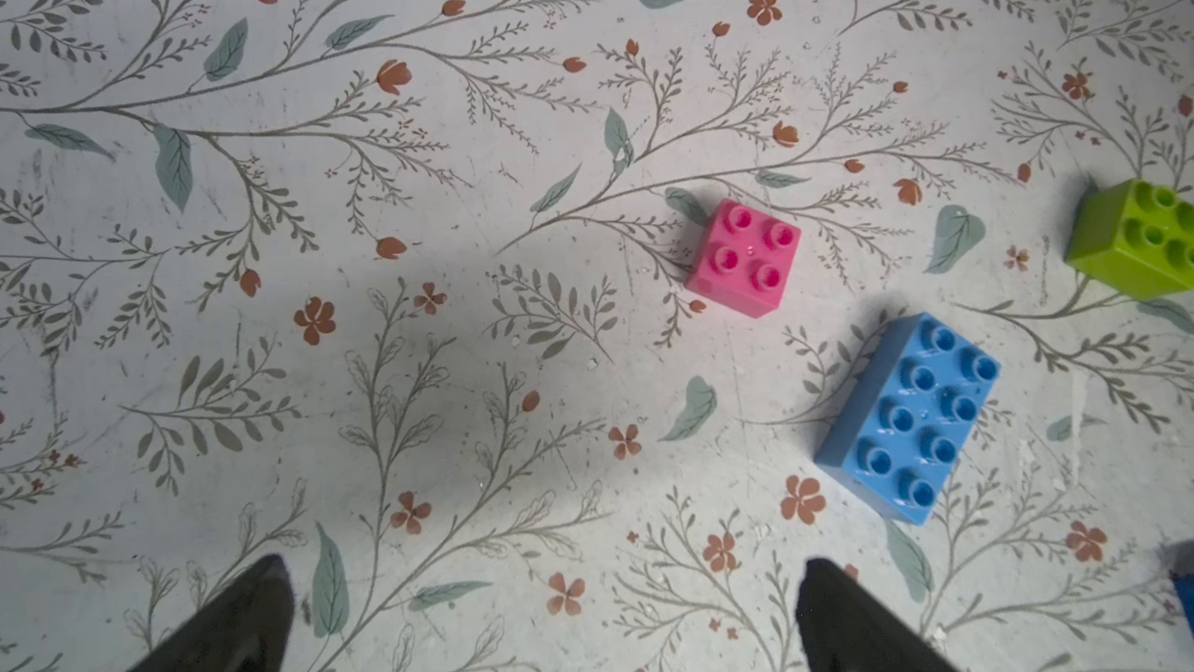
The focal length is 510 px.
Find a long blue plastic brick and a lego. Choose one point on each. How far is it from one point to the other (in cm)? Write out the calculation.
Long blue plastic brick: at (895, 441), depth ≈ 17.4 cm
Lego: at (741, 272), depth ≈ 18.6 cm
Gap across the image ≈ 7.3 cm
Depth gap = 18.6 - 17.4 = 1.2 cm
Straight-line distance = sqrt(gap across the image^2 + depth gap^2) = sqrt(7.3^2 + 1.2^2) = 7.4 cm
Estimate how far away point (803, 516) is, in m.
0.186
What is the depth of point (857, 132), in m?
0.220
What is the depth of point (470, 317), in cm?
20.1
